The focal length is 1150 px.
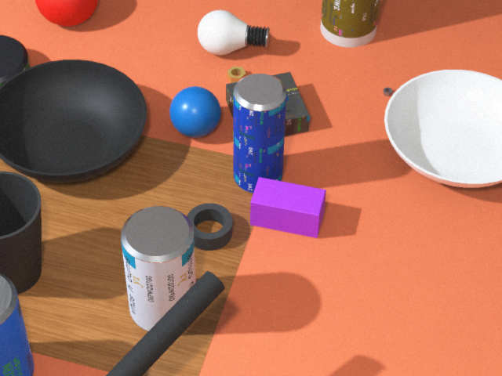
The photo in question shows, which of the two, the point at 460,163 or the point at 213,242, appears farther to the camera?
the point at 460,163

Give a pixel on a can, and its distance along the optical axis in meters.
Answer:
[157,262], 1.028 meters

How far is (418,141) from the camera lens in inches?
50.61

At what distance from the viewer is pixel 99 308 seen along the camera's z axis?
113.8 cm

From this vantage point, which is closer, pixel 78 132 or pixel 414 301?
pixel 414 301

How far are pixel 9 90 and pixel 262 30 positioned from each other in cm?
30.1

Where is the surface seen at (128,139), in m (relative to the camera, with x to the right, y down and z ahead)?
(-0.134, -0.053, 1.263)

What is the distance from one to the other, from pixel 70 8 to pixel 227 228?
0.37 meters

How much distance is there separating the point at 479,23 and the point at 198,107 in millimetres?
398

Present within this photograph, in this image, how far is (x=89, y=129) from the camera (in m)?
1.29

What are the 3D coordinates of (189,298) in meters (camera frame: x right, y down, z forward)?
(-0.052, 0.094, 0.977)

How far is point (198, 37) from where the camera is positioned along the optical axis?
1366 mm

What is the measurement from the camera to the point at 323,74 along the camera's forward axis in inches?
53.60

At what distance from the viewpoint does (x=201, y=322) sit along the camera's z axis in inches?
44.44

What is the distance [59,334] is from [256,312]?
0.635 ft

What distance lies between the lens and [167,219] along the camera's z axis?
3.463 ft

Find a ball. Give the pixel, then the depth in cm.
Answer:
(194,111), 124.9 cm

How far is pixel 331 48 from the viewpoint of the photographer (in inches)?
54.77

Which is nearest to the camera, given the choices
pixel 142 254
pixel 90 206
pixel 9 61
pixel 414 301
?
pixel 142 254
